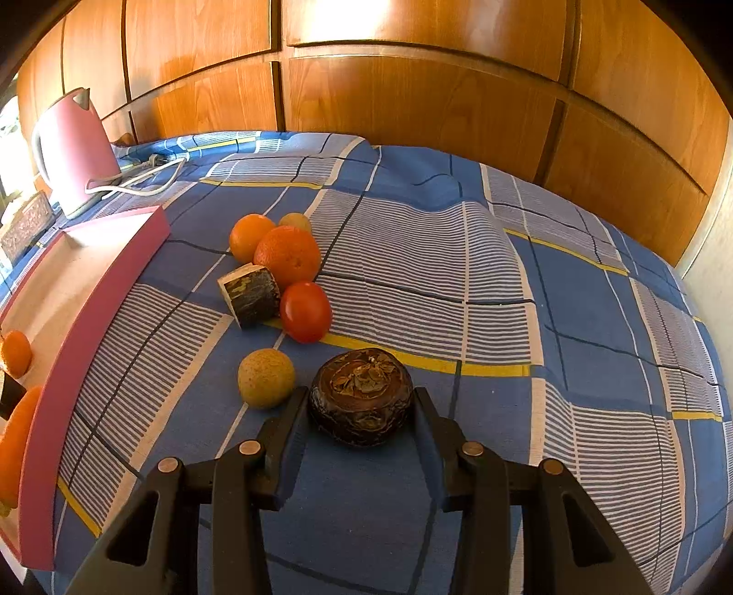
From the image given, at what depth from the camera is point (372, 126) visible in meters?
0.322

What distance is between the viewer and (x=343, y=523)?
0.287 feet

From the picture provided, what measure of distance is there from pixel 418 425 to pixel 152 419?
126 millimetres

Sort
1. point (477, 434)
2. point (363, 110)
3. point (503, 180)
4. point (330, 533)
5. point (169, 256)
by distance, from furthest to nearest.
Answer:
point (363, 110), point (503, 180), point (169, 256), point (477, 434), point (330, 533)

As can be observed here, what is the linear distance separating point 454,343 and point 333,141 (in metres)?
0.293

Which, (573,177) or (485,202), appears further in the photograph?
(573,177)

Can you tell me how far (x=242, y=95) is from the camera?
0.305 m

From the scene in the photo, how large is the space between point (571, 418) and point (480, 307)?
0.280 feet

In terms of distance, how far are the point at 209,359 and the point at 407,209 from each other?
0.632 ft

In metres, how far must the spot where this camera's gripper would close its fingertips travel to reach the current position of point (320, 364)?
0.026

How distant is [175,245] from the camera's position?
19.7 centimetres

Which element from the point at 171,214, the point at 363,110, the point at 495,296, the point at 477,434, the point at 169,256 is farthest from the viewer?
the point at 363,110

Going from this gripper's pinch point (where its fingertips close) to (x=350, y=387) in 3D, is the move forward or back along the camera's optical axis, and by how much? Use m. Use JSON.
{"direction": "back", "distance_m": 0.024}

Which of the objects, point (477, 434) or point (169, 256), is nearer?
point (477, 434)

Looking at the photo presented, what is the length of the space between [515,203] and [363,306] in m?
0.216

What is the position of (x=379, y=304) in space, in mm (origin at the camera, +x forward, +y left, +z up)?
(162, -11, 8)

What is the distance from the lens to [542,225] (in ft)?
0.754

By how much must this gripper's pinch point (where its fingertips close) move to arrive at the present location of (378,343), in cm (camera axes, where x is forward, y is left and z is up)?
(1.6, -0.8, 2.4)

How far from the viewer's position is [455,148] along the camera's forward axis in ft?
1.037

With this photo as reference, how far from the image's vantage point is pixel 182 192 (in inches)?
10.03

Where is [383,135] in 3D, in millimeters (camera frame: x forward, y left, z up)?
(328, -32, 253)

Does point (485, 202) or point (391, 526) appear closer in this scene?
point (391, 526)

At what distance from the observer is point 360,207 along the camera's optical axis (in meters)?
0.229

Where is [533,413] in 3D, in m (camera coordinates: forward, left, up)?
(0.104, -0.078, -0.043)

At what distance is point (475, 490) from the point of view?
58 millimetres

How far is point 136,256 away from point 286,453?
0.195 m

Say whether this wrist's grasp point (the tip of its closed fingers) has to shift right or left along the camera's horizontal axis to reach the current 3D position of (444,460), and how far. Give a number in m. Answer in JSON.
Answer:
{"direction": "right", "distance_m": 0.023}
